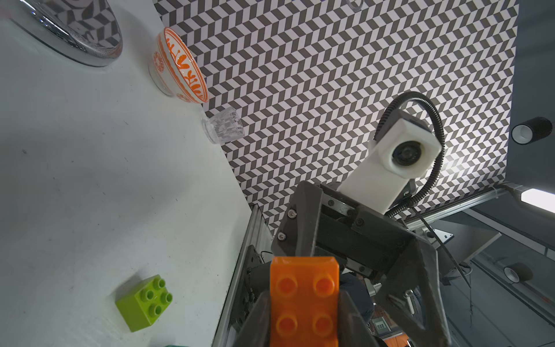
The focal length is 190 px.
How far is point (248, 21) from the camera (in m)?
0.526
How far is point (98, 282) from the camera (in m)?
0.165
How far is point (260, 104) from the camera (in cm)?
58.6
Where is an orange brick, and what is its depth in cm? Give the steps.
Position in the image: (313, 311)
Opposite edges: (271, 301), (337, 301)
Apparent span = 337 - 271 = 66 px
Physical span ~ 2.8 cm
Distance from the camera = focal length * physical span / apparent span = 190 * 2.8 / 66 = 8.1 cm
